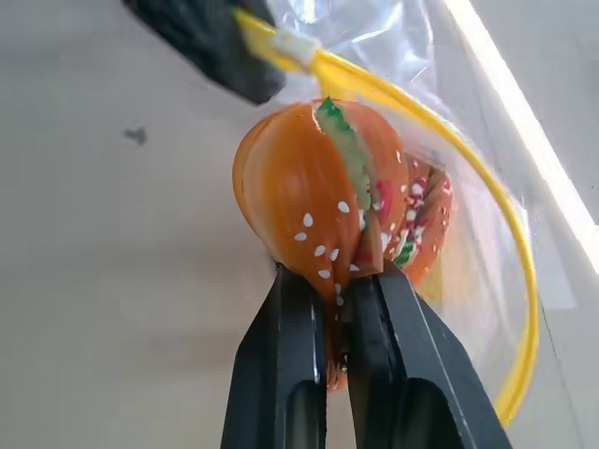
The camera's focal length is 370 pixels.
Taking depth into account, pixel 286,311 and pixel 197,63 are 7.7 centimeters apart.
Looking at pixel 418,260 and pixel 357,106, the one further back is pixel 418,260.
From the lens, pixel 308,296 is about 7.0 centimeters away.
In this photo, of pixel 286,311 and pixel 300,57, the one closer to the camera is pixel 286,311.
For pixel 197,63 versus pixel 314,254, the deeper object is pixel 197,63.
Pixel 300,57 and pixel 314,254 are 5.4 centimeters apart.
The distance of pixel 357,106 from pixel 418,260 is about 6.2 centimeters.
